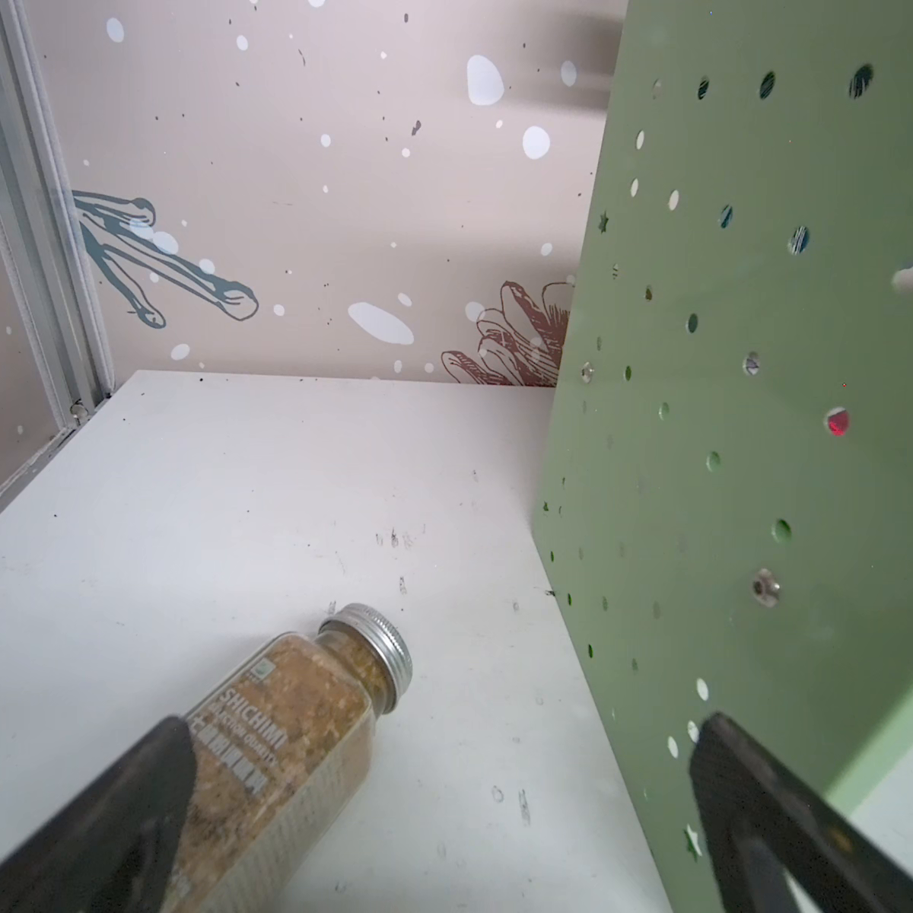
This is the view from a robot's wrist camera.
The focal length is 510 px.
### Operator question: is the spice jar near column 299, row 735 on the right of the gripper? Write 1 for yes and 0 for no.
0

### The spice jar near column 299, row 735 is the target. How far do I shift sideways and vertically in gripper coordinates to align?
left 4.4 centimeters, down 6.4 centimeters

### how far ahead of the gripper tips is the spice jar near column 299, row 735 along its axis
4.8 centimeters

